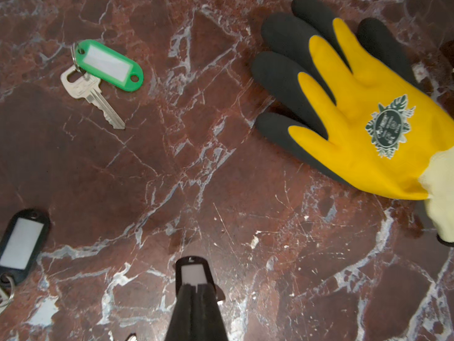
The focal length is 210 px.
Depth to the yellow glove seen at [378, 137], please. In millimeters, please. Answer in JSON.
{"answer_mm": 168}

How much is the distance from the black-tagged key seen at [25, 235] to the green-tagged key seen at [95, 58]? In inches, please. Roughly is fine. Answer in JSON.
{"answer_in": 5}

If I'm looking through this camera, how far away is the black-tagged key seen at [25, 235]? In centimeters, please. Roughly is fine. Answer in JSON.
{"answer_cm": 14}

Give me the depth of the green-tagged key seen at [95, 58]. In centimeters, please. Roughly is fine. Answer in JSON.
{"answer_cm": 15}

